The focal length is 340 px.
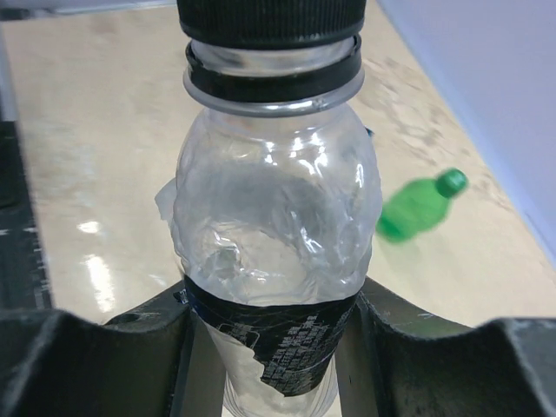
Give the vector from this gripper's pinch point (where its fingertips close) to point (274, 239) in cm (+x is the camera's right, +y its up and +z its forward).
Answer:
(-0.1, 1.2, -7.5)

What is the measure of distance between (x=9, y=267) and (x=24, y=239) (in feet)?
0.12

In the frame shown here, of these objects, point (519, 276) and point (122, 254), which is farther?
point (519, 276)

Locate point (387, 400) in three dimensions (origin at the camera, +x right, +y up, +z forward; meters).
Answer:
(0.021, -0.038, 0.069)

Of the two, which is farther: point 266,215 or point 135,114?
point 135,114

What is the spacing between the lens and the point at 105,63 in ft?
1.78

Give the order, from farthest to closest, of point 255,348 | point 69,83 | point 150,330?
point 69,83 > point 255,348 > point 150,330

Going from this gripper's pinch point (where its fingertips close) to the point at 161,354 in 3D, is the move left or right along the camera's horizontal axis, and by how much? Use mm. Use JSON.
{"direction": "left", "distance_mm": 19}

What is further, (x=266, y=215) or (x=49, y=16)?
(x=49, y=16)

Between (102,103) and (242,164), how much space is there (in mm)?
538

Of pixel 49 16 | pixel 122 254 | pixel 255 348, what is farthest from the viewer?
pixel 49 16

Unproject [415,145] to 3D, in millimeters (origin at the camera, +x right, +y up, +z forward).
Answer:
(230, 120, 598)

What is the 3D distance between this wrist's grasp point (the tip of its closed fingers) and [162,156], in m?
0.40

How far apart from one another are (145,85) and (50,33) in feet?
0.59

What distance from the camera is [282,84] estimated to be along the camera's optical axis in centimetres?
6.2

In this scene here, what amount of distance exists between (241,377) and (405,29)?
0.81m

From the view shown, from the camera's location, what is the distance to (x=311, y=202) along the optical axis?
0.07 m

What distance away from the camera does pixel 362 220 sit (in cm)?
8.0

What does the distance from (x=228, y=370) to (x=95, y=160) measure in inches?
18.25

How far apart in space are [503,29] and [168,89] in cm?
55.4

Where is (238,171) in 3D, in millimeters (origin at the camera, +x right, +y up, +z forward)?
(-10, 9, 73)

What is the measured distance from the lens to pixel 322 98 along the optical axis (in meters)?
0.07

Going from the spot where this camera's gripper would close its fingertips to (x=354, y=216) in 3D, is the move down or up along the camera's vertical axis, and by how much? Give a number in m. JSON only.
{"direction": "up", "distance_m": 0.017}

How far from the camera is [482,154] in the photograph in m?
0.62

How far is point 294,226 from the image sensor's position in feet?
0.24

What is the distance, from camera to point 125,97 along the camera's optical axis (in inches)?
20.63

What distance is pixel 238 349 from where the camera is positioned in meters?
0.09
